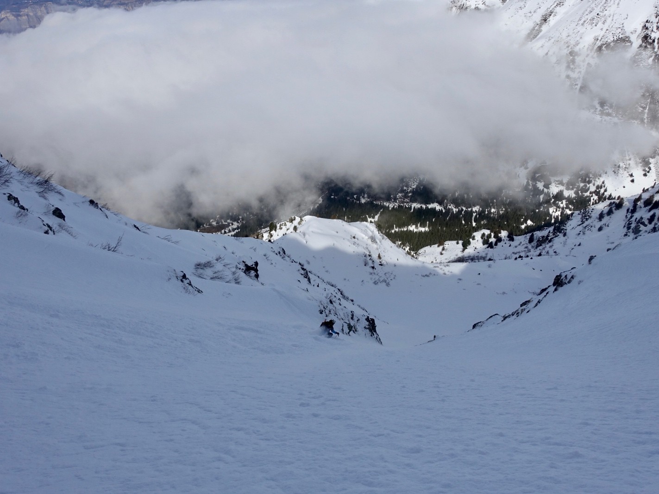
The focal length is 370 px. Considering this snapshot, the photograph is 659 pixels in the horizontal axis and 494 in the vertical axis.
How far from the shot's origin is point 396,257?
227 ft

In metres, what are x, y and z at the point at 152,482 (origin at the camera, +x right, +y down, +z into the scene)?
(-1.76, 2.34, 3.58)

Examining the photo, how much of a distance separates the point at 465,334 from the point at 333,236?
42.7 m

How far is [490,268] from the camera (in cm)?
6715

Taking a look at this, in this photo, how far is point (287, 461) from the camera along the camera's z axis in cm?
407

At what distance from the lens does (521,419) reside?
204 inches

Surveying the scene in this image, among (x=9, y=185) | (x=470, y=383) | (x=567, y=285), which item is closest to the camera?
(x=470, y=383)

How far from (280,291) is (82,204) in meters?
14.8

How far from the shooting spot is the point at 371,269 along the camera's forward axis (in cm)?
6218

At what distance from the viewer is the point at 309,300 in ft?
82.6

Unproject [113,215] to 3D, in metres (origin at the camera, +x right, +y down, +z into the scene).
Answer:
(-16.24, -2.37, 27.01)

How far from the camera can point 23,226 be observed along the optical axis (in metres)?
15.0

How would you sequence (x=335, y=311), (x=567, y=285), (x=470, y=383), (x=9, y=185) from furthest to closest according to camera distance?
1. (x=335, y=311)
2. (x=567, y=285)
3. (x=9, y=185)
4. (x=470, y=383)

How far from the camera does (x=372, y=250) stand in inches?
2653

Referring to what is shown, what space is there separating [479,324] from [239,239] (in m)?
25.8

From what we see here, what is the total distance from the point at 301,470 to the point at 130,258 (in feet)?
49.3

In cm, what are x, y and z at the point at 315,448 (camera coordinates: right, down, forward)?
(-18, 245, 444)

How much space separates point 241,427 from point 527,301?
88.0 feet

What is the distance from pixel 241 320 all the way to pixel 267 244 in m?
29.1

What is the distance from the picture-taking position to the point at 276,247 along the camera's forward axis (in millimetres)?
44511

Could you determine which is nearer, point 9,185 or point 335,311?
point 9,185

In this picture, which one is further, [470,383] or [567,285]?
[567,285]
